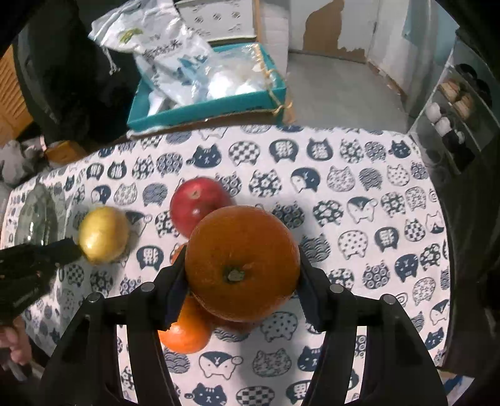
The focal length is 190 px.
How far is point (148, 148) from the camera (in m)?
0.261
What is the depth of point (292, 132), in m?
0.247
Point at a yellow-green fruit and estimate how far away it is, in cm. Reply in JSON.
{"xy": [103, 234], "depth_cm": 16.6}
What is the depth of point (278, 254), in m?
0.079
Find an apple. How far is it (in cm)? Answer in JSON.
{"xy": [198, 196], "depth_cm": 18.1}
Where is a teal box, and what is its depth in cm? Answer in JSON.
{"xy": [257, 100], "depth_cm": 35.1}
